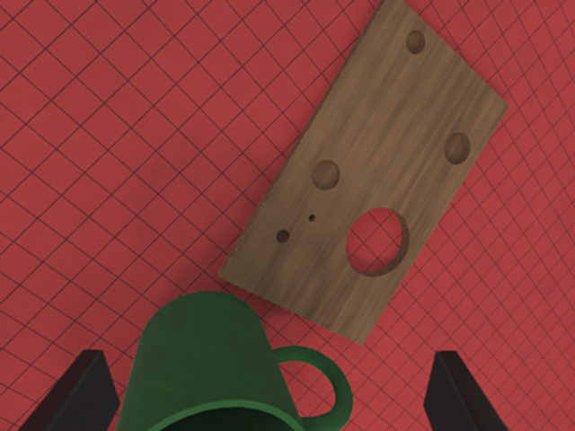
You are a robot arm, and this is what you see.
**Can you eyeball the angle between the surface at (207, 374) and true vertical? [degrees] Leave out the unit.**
0

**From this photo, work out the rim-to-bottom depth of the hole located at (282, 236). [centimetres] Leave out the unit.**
0.6

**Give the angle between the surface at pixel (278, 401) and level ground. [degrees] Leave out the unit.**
90

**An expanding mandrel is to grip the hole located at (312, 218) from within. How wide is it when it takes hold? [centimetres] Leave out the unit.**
0.5

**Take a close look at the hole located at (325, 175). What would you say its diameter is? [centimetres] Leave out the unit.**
2.0

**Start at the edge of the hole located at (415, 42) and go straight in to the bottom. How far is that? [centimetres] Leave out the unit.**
0.6

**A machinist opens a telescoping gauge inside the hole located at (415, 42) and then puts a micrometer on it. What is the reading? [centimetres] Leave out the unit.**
1.5

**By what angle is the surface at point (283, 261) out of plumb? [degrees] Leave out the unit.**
90

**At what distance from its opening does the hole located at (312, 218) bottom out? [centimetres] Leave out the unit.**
0.4

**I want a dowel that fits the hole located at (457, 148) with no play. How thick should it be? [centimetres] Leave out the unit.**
2.3

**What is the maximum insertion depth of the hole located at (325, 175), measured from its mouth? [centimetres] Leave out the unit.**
0.4

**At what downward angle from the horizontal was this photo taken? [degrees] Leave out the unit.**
70

